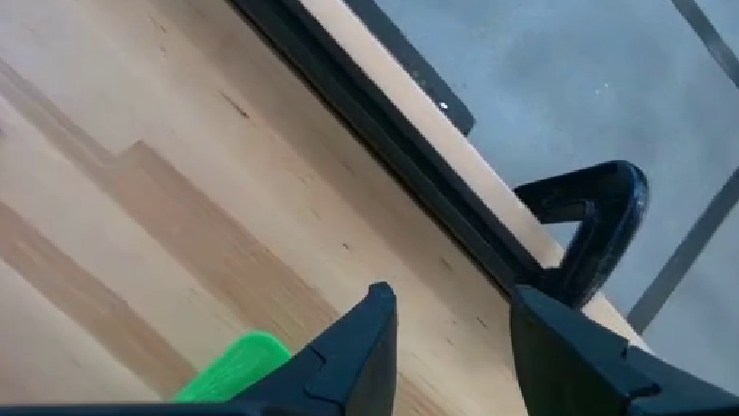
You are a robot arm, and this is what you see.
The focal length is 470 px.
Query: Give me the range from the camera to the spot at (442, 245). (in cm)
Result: 23.8 centimeters.
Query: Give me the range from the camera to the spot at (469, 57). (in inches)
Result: 47.8 inches.
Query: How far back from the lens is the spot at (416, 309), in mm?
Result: 232 millimeters.
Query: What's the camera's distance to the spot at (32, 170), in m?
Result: 0.206 meters.
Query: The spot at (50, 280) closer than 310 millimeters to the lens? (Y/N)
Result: Y.
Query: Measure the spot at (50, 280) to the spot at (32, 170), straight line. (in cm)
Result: 4.5 centimeters.
